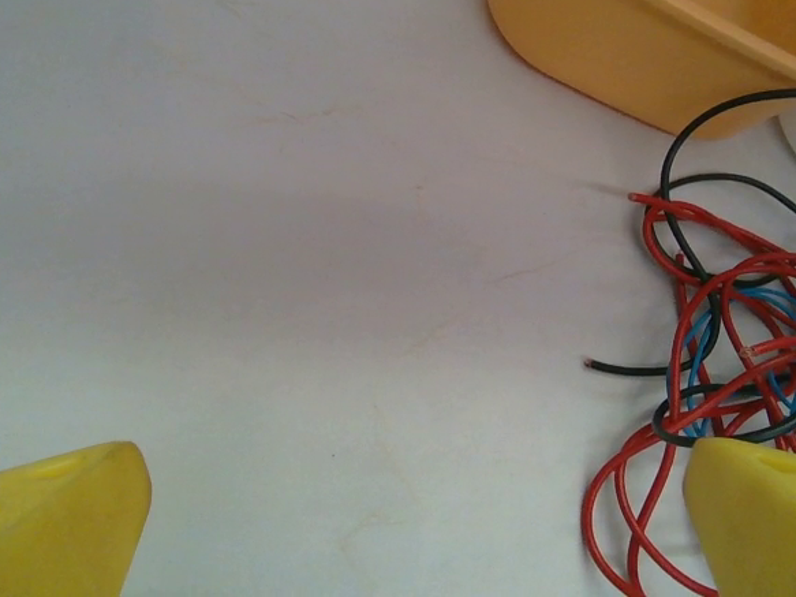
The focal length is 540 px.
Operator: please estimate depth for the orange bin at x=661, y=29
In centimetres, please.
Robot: 18.3
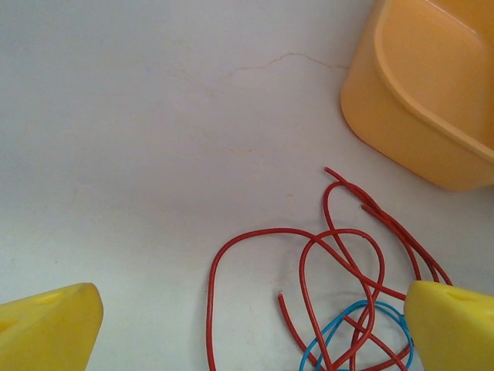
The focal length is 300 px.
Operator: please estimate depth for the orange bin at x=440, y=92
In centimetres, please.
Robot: 29.2
